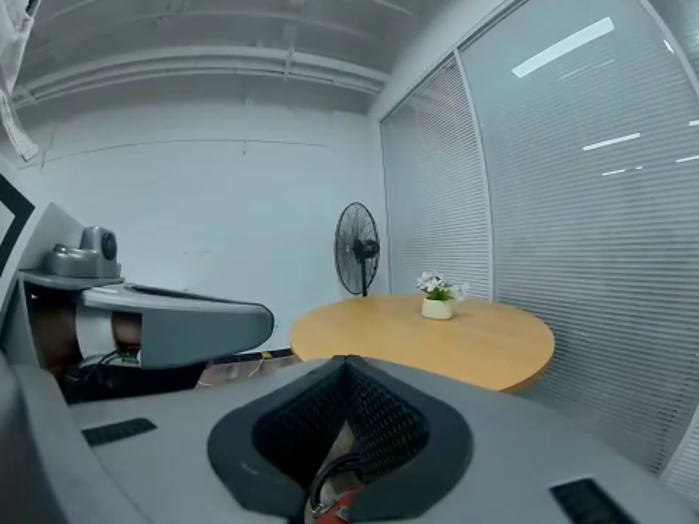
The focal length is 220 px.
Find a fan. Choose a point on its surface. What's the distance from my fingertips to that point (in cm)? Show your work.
Where the fingertips would meet: at (332, 352), depth ≈ 10.7 cm
Fan: at (357, 231), depth ≈ 191.6 cm
Ahead = object depth − fingertip depth = 191.6 − 10.7 = 180.9 cm
Right of the fingertips ≈ 10.7 cm
Down from the fingertips ≈ -21.6 cm
Distance = √(ahead² + right² + down²) = √(180.9² + 10.7² + (-21.6)²) = 182.5 cm
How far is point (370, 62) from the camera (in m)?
2.017
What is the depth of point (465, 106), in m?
1.143
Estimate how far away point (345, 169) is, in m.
2.239
